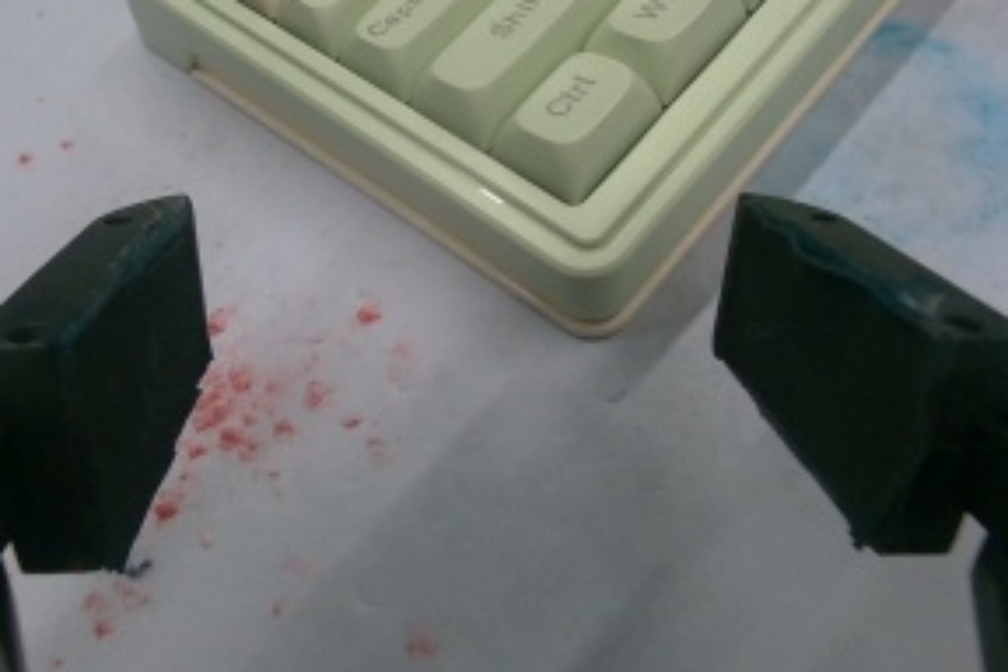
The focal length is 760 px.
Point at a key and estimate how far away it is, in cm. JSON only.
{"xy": [579, 120], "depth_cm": 11.5}
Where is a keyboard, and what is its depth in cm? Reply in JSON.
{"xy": [544, 47], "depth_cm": 12.5}
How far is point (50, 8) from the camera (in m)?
0.221
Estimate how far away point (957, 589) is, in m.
0.100
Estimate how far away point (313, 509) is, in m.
0.128
